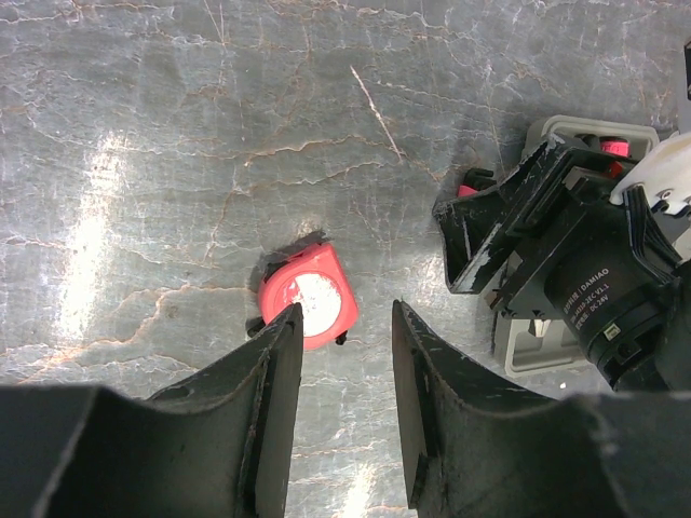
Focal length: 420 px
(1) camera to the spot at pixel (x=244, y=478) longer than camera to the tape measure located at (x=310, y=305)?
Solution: no
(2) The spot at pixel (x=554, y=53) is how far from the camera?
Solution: 30.8 cm
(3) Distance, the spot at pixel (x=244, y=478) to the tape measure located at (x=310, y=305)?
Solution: 19.6 cm
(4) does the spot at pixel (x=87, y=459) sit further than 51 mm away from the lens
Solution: no
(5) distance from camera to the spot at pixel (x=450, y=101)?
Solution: 28.7 cm
